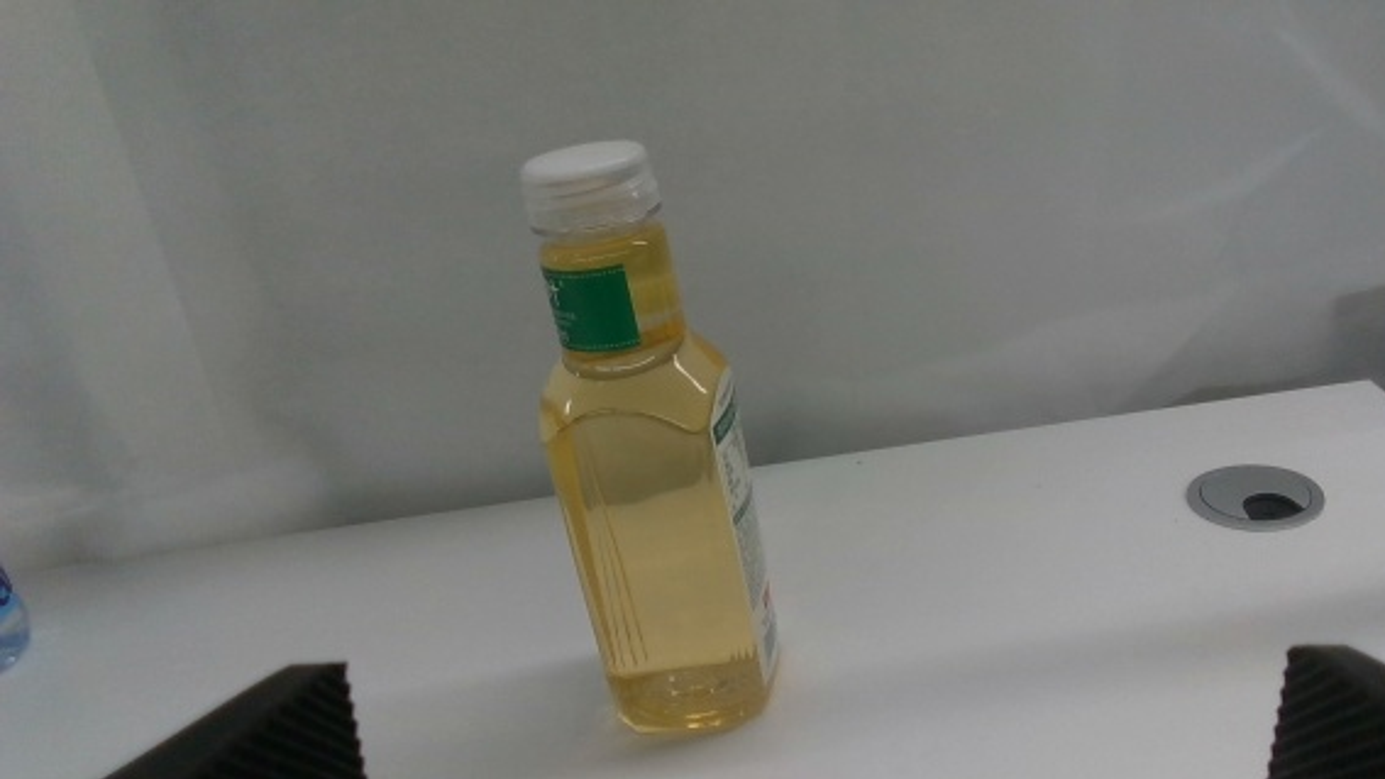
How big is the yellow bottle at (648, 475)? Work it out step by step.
Real size ≈ 20.5 cm
Edges: (590, 145), (695, 734)
Size in the image = √((695 − 590)² + (734 − 145)²) = 598 px
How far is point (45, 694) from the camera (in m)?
0.482
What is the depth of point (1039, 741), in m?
0.370
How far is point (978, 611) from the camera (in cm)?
44.0
